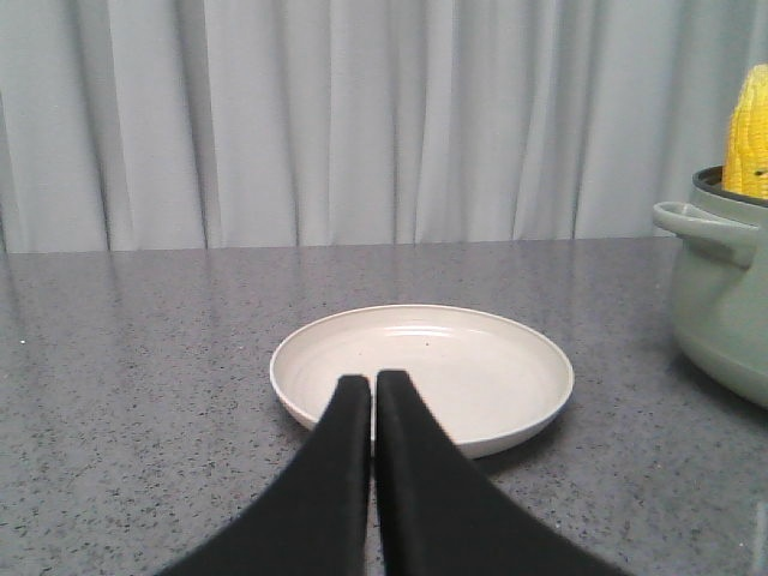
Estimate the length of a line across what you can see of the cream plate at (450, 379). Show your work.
True size ≈ 19.6 cm
Endpoints: (277, 348), (568, 401)
Size in pixels = √((568 − 277)² + (401 − 348)²) = 296 px
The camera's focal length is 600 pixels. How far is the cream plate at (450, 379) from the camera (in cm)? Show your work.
Distance from the camera = focal length × true size ÷ size in pixels = 600 × 19.6 ÷ 296 = 39.7 cm
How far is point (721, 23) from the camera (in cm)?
74.7
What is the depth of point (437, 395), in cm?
39.6
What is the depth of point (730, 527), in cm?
28.7
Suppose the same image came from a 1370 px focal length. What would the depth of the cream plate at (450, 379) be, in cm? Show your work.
Distance from the camera = focal length × true size ÷ size in pixels = 1370 × 19.6 ÷ 296 = 90.7 cm
